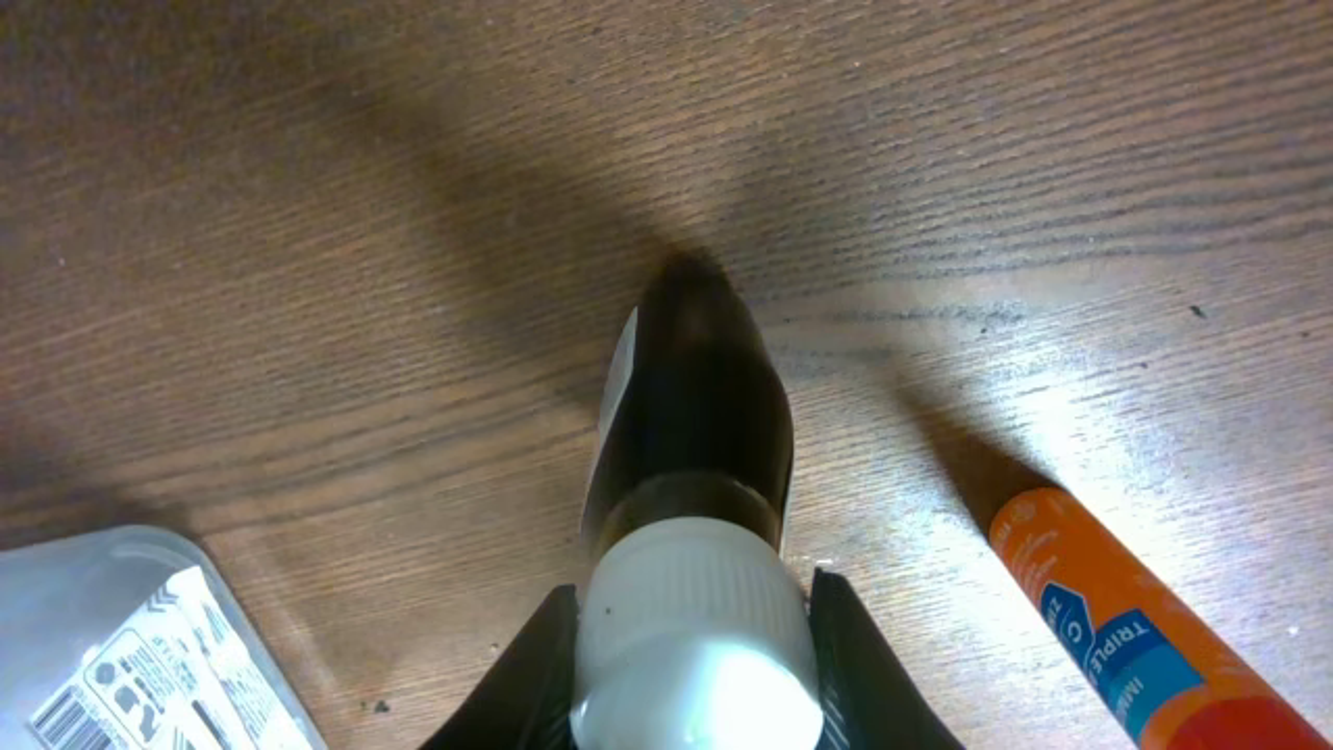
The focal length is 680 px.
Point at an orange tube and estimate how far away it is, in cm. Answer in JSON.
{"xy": [1188, 698], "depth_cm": 12.9}
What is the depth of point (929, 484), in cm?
19.1
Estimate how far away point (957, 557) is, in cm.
20.0
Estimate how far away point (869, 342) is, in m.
0.176
